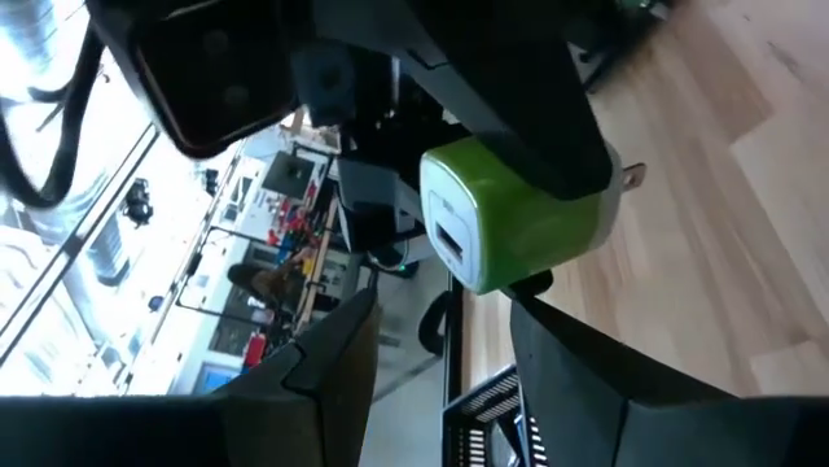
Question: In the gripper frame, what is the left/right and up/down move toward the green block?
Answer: Needs 1.0 centimeters to the right and 3.0 centimeters up to point at the green block.

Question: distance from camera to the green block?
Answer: The camera is 8.1 centimeters from the green block.

